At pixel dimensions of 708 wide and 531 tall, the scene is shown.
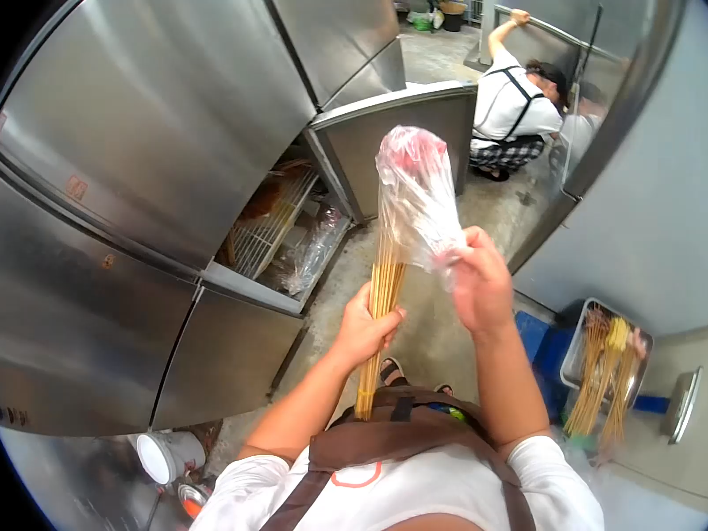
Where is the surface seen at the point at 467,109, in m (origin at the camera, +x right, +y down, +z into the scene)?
(0.383, -0.548, 0.781)

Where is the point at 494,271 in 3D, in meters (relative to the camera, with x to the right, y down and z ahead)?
(0.135, 0.006, 0.240)

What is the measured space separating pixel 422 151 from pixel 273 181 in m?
0.96

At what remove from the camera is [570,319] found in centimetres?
104.0

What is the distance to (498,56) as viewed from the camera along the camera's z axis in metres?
0.95

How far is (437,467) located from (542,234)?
718 millimetres

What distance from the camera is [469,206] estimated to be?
57.59 inches

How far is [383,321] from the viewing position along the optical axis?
33.8cm

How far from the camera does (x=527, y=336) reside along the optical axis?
1.05 metres

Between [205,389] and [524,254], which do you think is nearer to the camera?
[524,254]

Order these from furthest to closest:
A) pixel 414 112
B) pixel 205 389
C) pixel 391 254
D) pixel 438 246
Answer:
pixel 205 389 > pixel 414 112 > pixel 391 254 > pixel 438 246

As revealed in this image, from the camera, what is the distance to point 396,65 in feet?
3.07

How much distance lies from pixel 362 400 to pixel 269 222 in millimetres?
869

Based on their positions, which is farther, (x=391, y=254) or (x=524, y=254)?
(x=524, y=254)

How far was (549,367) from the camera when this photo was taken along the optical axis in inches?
38.66

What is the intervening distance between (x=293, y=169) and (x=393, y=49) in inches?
26.17

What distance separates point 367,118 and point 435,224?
68.9 cm

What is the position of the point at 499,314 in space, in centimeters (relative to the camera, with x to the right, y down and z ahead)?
(14.7, 5.0, 24.7)

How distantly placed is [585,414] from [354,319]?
81.7 centimetres

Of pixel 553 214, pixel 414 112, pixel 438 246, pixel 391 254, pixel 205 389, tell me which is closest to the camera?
pixel 438 246

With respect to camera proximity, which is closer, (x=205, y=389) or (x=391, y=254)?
(x=391, y=254)

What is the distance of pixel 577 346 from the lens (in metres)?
0.63

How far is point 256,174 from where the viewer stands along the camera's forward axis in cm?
117.2
